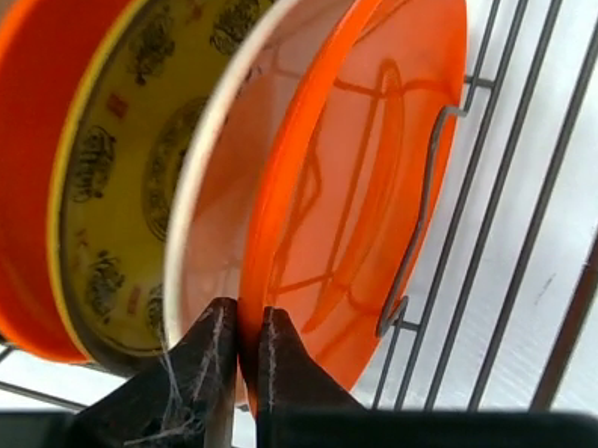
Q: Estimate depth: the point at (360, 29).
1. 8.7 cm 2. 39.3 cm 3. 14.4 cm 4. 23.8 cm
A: 3
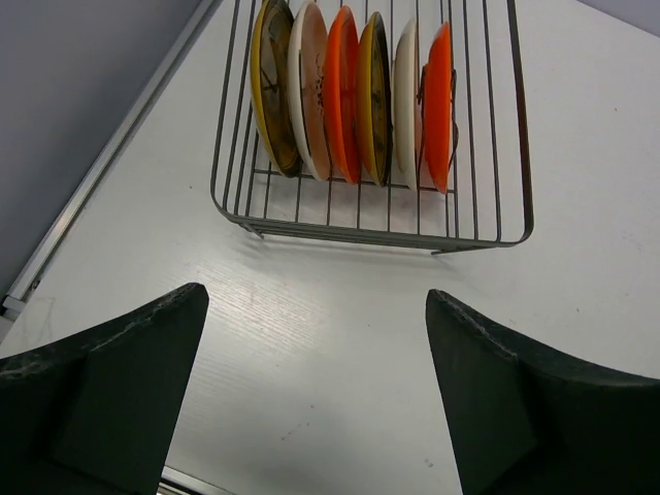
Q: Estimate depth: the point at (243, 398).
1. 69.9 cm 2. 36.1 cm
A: 2
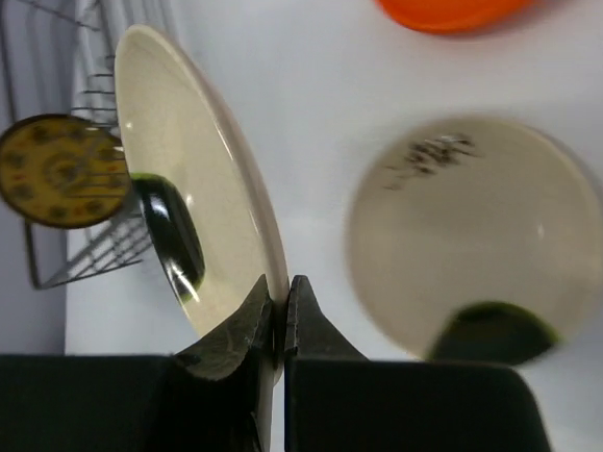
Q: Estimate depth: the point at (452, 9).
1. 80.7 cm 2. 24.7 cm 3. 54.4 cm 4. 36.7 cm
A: 2
